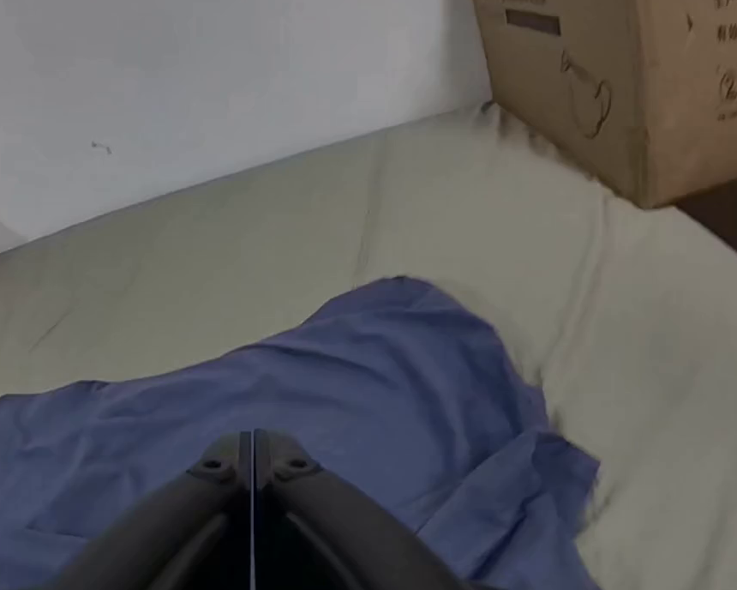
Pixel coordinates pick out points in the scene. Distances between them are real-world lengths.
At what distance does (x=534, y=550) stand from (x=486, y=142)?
71.9cm

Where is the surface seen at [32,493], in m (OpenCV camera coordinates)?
(-0.324, 0.216, 0.387)

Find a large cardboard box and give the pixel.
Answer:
[656,6]

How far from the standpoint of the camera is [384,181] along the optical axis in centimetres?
81.5

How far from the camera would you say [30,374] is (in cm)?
56.8

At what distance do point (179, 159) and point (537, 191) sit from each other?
0.800 m

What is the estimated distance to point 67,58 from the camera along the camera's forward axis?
860 mm

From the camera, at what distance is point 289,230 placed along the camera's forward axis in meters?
0.751

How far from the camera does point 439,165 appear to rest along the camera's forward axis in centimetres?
81.8

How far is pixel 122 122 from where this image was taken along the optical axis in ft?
3.185

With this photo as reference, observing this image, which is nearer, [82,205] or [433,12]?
[433,12]

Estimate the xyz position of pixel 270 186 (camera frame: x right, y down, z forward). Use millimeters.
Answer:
(-190, -214, 928)

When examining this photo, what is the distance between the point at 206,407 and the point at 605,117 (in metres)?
0.618

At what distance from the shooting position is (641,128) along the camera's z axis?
53.0 cm

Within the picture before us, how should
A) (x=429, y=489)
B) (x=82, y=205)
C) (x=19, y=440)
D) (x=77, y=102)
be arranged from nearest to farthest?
(x=429, y=489) < (x=19, y=440) < (x=77, y=102) < (x=82, y=205)

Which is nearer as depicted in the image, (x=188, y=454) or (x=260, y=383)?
(x=188, y=454)

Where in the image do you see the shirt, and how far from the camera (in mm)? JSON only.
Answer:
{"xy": [316, 430], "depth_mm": 413}

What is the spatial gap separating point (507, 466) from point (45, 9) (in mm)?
1191

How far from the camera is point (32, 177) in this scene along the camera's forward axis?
1.001 m
